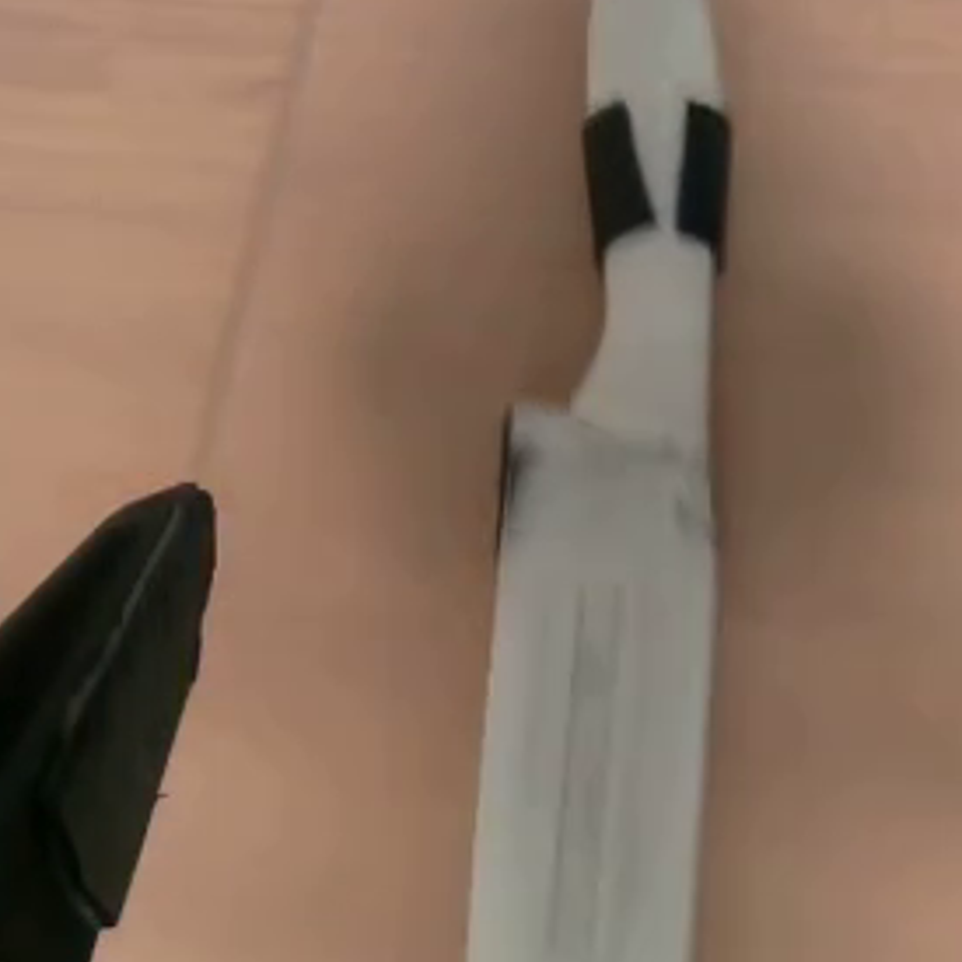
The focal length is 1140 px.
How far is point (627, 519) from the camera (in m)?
0.237
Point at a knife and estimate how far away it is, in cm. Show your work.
Pixel: (606, 683)
Edges: (502, 531), (711, 546)
Span in pixels = √((711 − 502)² + (546 − 531)²) = 210 px
True span ≈ 4.4 cm
Distance from the camera = focal length × true span / span in pixels = 1140 × 4.4 / 210 = 23.9 cm
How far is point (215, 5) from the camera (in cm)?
29.9
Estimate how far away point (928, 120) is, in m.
0.277
